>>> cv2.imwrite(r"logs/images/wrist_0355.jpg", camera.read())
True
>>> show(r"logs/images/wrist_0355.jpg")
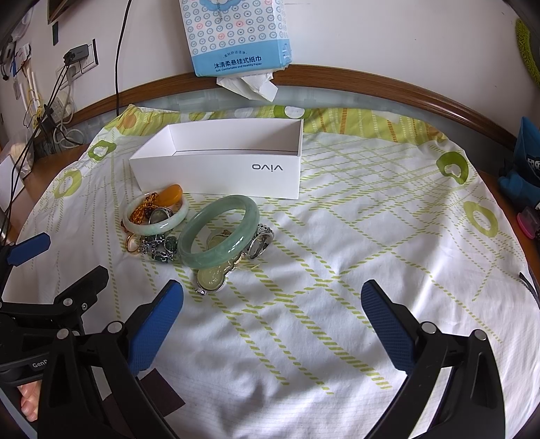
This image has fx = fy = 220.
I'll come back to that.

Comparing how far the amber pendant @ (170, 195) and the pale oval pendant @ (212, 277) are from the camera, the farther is the amber pendant.
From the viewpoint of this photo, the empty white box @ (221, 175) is 19.3 cm away.
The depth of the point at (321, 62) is 29.9 cm.
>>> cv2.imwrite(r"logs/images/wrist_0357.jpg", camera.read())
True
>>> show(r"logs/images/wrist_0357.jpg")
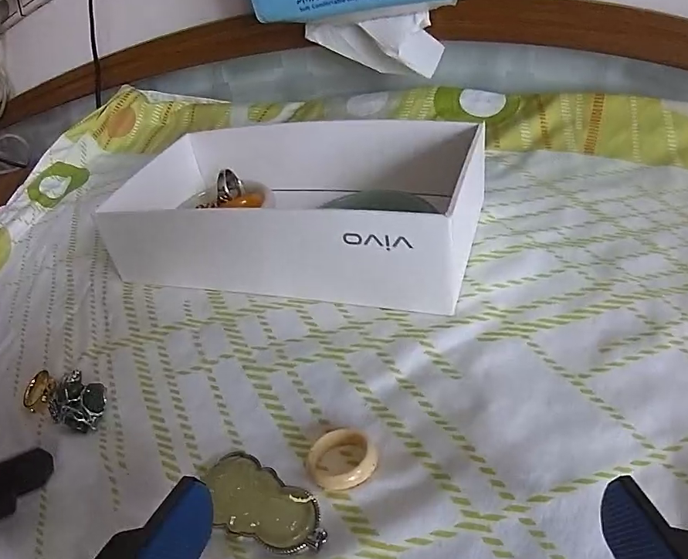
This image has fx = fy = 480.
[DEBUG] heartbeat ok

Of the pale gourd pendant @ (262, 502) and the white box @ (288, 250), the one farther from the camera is the white box.
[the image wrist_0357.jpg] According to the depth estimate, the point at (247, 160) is 28.5 cm from the camera.
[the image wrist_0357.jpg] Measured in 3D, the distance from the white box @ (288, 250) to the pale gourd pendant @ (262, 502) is 9.8 cm.
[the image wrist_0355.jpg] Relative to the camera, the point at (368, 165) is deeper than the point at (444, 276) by 12.0 cm.
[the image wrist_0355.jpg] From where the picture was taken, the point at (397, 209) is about 18.8 cm away.
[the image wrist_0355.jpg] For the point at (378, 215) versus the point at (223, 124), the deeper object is the point at (223, 124).
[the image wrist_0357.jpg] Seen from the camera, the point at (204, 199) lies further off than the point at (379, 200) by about 4.6 cm.
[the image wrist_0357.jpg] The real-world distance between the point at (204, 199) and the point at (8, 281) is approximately 16.7 cm.
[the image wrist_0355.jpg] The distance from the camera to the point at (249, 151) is 26.6 cm.
